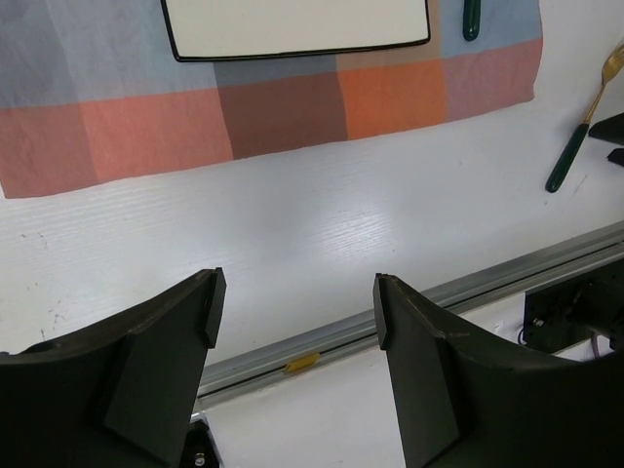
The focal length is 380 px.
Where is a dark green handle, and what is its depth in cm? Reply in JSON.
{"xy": [566, 158], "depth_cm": 44.0}
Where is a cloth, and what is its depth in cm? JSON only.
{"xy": [100, 106], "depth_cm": 28.5}
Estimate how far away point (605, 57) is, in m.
0.420
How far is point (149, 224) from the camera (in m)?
0.326
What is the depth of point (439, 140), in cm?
38.8
